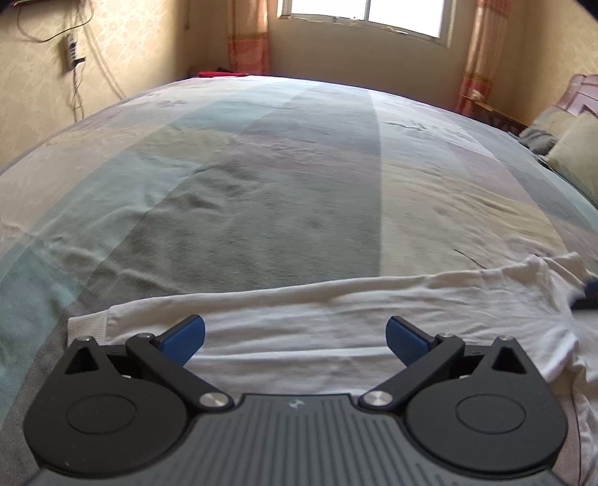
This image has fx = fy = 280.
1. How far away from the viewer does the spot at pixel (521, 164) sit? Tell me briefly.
Roughly 60.7 centimetres.
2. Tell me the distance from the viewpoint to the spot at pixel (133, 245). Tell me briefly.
22.7 centimetres from the camera.
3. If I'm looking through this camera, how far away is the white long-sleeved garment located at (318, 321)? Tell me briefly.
About 18.4 centimetres.
